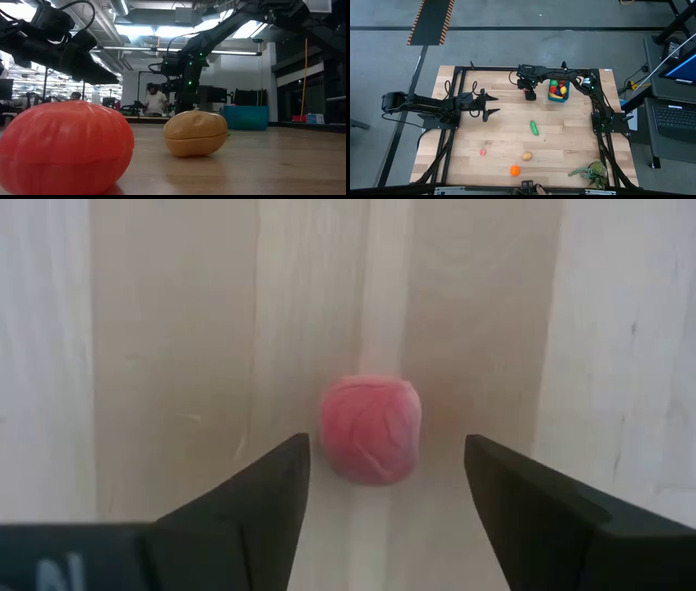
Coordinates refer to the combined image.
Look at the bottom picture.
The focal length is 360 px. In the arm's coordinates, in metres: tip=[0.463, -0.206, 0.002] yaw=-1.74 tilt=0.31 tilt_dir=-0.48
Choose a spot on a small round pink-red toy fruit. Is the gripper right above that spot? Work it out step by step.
Small round pink-red toy fruit: at (371, 429)
Going straight down, the gripper lands at: (381, 453)
Error right in the picture ≈ -0.003 m
Error up in the picture ≈ 0.009 m
Picture right, in the arm's axes = (cos(yaw), sin(yaw)) = (cos(-1.74), sin(-1.74)) = (-0.168, -0.986)
Picture up, in the arm's axes = (-sin(yaw), cos(yaw)) = (0.986, -0.168)
Move = error right * picture right + error up * picture up = -0.003 * (-0.168, -0.986) + 0.009 * (0.986, -0.168) = (0.009, 0.001) m
Target = tip + move = (0.463, -0.206) + (0.009, 0.001) = (0.472, -0.205) m
Distance to move = sqrt(0.009^2 + 0.001^2) = 0.009 m
Lined up (within 0.02 m)? 0.009 < 0.02, so yes
